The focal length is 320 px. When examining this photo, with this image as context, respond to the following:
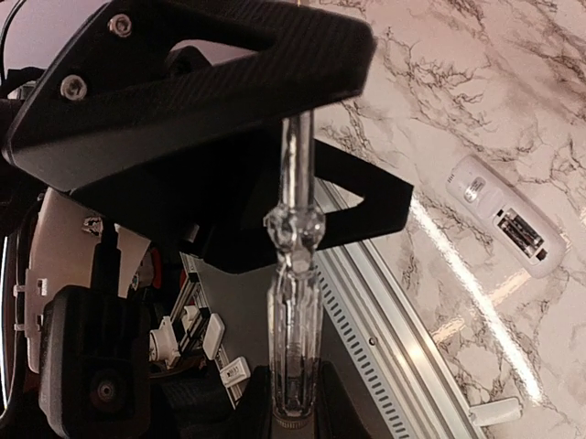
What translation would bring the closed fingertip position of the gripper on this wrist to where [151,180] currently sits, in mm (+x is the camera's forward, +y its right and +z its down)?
(3, -46, -63)

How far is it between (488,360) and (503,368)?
0.062 feet

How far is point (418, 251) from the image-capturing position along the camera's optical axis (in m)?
0.34

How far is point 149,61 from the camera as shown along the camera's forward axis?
0.07 m

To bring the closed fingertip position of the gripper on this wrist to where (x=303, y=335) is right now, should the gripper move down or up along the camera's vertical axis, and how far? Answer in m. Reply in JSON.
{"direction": "up", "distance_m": 0.020}

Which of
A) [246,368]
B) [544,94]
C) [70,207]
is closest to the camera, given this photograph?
[70,207]

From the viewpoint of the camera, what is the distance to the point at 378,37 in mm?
377

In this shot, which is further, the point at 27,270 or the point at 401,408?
the point at 401,408

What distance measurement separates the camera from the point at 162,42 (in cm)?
7.4

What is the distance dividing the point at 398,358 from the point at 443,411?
91mm

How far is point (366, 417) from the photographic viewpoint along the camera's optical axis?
0.38 metres

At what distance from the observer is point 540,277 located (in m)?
0.22

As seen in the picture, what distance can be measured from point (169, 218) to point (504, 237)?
0.28 meters

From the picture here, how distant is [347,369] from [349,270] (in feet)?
0.48

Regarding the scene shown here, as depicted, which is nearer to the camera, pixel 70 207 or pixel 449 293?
pixel 70 207

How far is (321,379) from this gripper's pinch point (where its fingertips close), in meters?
0.02

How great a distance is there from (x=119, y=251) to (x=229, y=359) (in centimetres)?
66.9

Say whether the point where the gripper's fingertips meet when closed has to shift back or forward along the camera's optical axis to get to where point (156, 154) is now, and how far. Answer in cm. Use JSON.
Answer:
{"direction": "back", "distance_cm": 3.8}

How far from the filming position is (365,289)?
1.307 feet

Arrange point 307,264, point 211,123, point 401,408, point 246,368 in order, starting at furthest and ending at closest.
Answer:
point 246,368 → point 401,408 → point 307,264 → point 211,123

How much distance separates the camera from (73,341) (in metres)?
0.07

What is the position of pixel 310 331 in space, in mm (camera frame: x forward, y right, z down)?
(80, 7, 30)

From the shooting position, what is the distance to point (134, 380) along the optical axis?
0.284 feet

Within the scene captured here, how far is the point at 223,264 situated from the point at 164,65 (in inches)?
2.94

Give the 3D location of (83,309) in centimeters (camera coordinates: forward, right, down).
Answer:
(7.9, -6.1, 2.8)

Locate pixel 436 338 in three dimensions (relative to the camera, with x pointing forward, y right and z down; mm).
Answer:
(312, 170, 138)
